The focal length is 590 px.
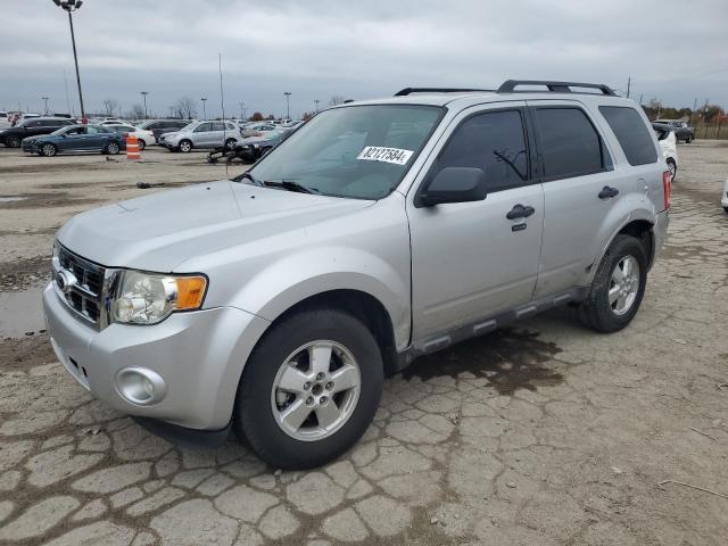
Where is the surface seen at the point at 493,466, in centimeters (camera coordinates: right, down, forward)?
(64, 96, 291)

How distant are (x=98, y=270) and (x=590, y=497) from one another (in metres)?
2.44

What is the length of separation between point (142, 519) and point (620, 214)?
12.0 ft

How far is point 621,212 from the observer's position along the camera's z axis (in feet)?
14.1

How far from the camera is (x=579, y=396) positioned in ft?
12.0

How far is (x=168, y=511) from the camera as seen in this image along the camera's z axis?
8.48ft

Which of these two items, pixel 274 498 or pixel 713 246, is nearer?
pixel 274 498

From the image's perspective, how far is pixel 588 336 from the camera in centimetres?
462

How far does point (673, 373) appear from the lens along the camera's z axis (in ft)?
13.0

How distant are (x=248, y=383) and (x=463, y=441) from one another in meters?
1.26

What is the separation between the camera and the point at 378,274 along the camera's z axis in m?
2.89

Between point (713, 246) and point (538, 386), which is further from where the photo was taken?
point (713, 246)

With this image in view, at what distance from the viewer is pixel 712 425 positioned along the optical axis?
3.31m

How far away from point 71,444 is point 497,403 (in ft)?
7.90

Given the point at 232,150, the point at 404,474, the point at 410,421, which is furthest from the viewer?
the point at 232,150

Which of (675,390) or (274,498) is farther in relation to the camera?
(675,390)

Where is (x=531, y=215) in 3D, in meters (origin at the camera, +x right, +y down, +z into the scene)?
(1.04, -0.36, 3.63)

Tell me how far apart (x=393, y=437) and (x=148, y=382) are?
4.50ft

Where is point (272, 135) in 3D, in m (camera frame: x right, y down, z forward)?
(-3.49, -5.23, 22.39)

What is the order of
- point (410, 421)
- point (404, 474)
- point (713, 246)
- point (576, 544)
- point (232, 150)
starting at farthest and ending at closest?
point (713, 246) > point (232, 150) > point (410, 421) > point (404, 474) > point (576, 544)

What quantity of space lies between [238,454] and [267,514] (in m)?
0.54

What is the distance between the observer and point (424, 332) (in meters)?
3.29

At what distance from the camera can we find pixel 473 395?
12.0 ft
